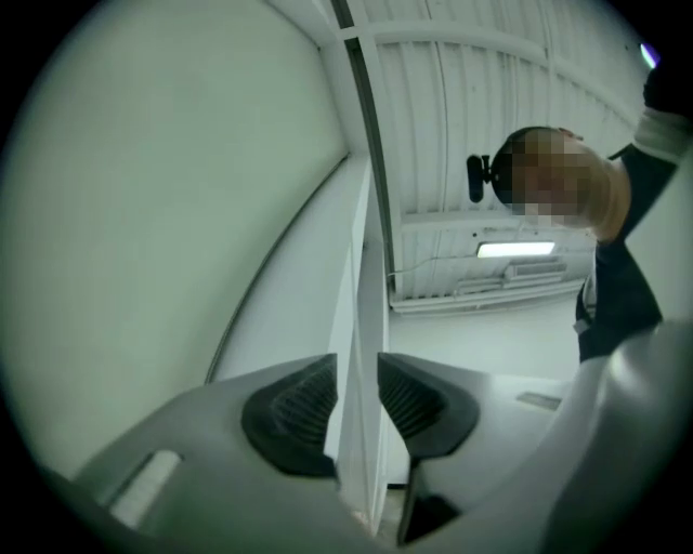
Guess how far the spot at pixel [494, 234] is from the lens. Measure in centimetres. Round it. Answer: About 152 centimetres from the camera.
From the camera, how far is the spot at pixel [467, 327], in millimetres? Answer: I'd say 2066 millimetres.
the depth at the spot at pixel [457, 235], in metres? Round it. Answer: It's about 1.63 metres away.
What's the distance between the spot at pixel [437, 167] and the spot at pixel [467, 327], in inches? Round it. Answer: Close to 85 inches.
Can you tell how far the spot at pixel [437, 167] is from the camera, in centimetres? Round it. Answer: Somewhere near 115 centimetres.
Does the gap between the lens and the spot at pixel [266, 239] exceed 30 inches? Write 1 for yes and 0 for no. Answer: 0
